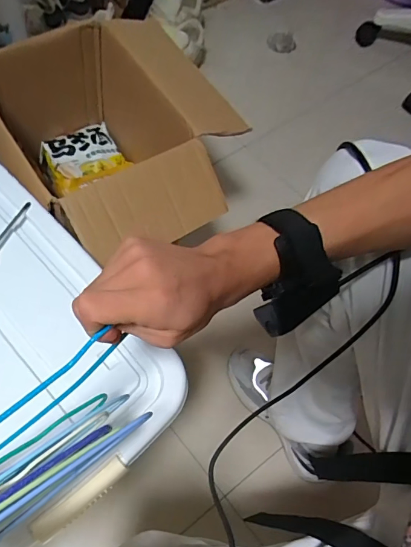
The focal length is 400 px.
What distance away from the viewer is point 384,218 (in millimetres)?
348

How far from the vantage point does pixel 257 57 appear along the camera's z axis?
1.396 metres

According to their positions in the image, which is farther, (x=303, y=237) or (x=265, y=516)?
(x=265, y=516)

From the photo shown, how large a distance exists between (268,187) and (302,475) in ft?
2.308

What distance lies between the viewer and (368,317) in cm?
43.9

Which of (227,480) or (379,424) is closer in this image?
(379,424)

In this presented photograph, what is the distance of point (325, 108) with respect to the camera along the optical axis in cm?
131.3

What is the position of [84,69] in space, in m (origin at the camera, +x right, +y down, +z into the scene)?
(-0.233, -0.358, 0.810)

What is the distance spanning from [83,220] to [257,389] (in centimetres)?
42.2

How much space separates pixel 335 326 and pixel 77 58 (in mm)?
660

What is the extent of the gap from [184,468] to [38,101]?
28.94 inches

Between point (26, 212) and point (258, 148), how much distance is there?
0.765m

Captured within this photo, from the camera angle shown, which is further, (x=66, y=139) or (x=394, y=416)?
(x=66, y=139)

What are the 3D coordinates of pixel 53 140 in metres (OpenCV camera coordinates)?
(-0.323, -0.261, 0.870)

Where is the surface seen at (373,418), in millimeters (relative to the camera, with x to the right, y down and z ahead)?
(193, 177, 475)

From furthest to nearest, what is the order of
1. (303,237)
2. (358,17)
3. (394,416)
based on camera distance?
(358,17)
(394,416)
(303,237)

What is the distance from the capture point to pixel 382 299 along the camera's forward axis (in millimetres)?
427

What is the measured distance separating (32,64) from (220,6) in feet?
3.134

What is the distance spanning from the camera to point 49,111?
2.711 ft

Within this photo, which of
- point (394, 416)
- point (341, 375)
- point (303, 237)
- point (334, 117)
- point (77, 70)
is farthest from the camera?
point (334, 117)

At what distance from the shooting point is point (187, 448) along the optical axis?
2.227 ft

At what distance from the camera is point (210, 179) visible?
2.131ft

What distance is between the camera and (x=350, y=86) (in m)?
1.373
